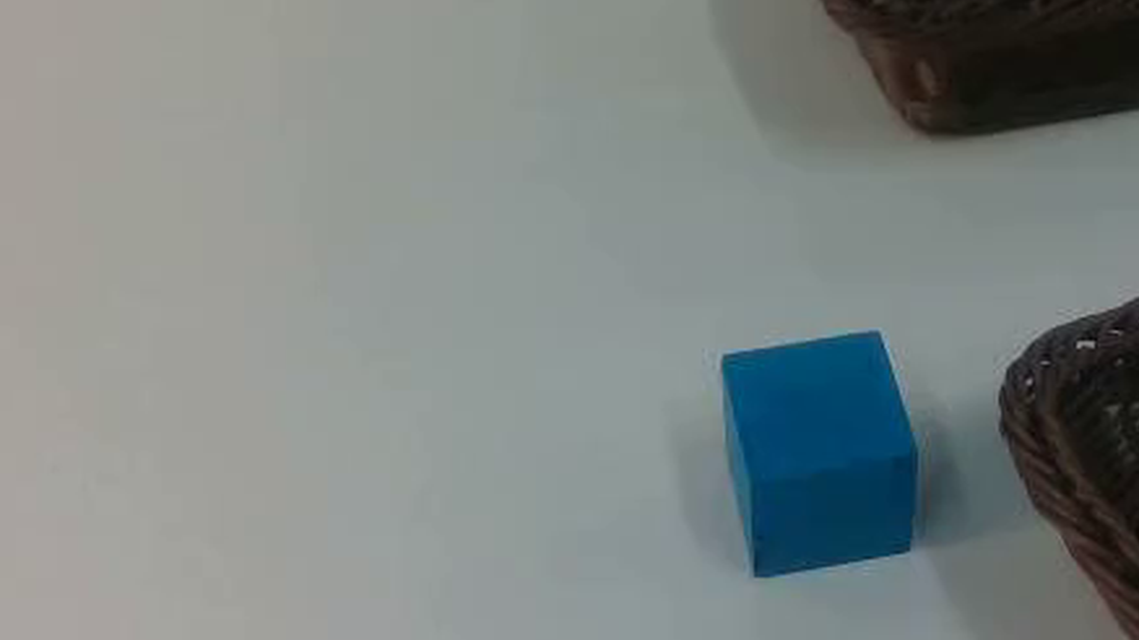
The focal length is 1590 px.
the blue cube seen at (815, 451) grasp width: 5 cm
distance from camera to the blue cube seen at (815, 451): 45 cm
